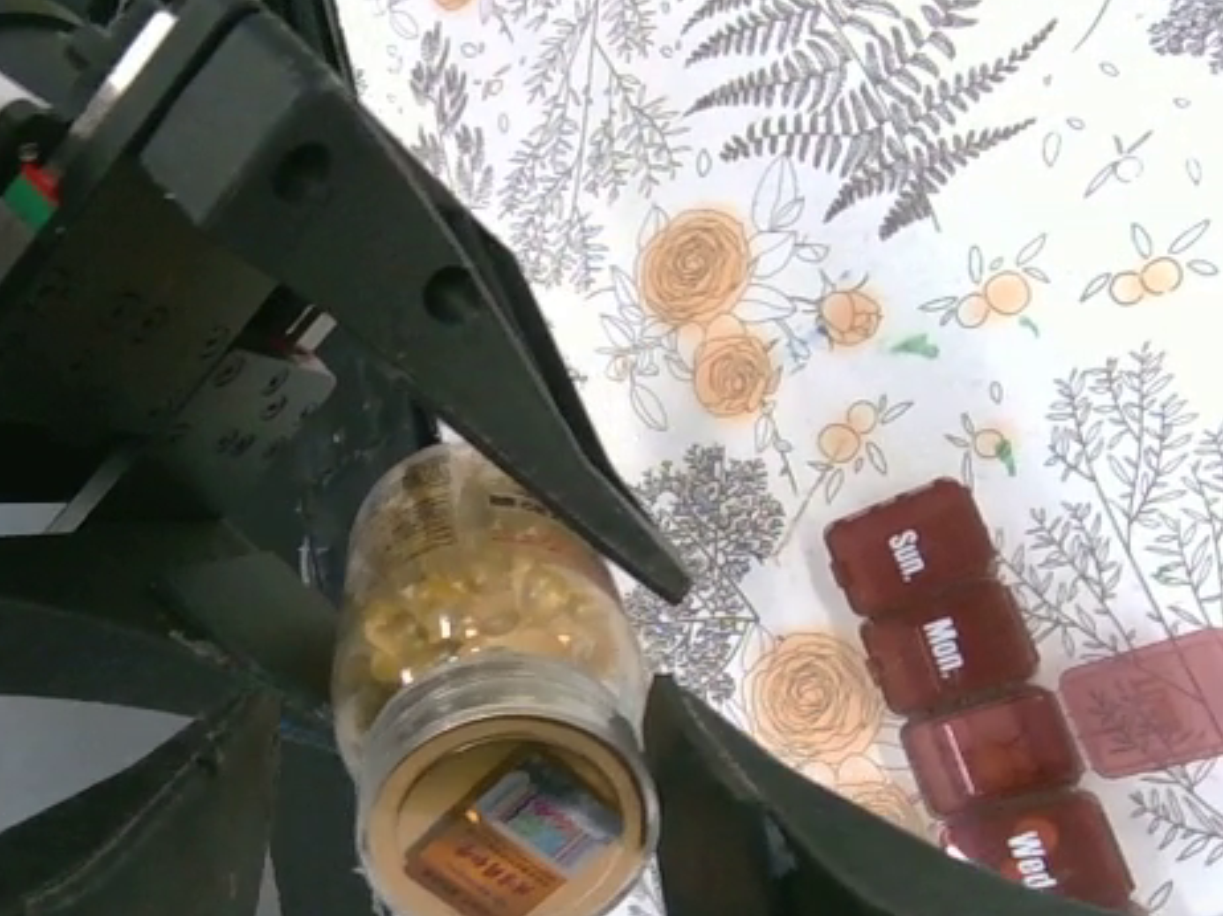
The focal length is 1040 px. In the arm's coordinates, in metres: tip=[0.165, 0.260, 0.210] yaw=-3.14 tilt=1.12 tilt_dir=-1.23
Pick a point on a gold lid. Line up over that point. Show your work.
Gold lid: pixel (509, 832)
Where the gripper would land: (462, 706)
Gap right in the image ≈ 0.012 m
Gap up in the image ≈ -0.016 m
Image right, in the arm's axes = (cos(yaw), sin(yaw)) = (cos(-3.14), sin(-3.14)) = (-1.000, -0.002)
Image up, in the arm's axes = (-sin(yaw), cos(yaw)) = (0.002, -1.000)
Move = gap right × image right + gap up × image up = 0.012 × (-1.000, -0.002) + (-0.016) × (0.002, -1.000) = (-0.012, 0.016) m
New position = tip + move = (0.165, 0.260) + (-0.012, 0.016) = (0.153, 0.276) m
Length of the move = √((-0.012)² + 0.016²) = 0.02000 m
Lined up already (within 0.02 m)? 0.02000 ≥ 0.02, so no
